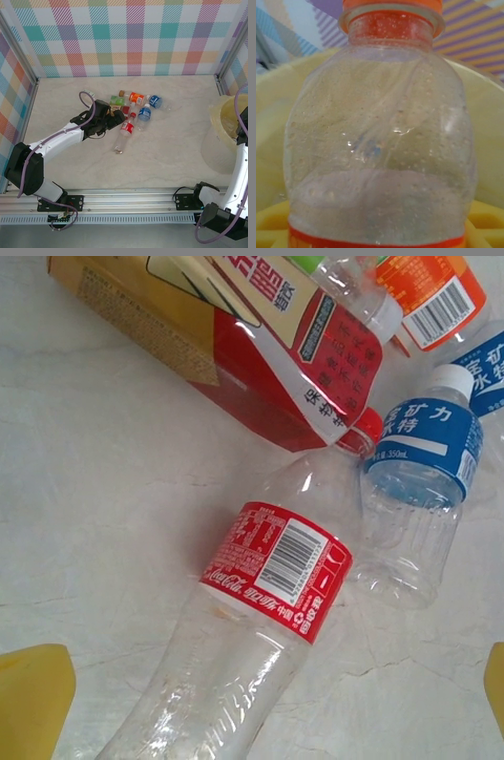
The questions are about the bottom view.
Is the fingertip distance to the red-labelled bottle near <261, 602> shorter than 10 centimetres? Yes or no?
Yes
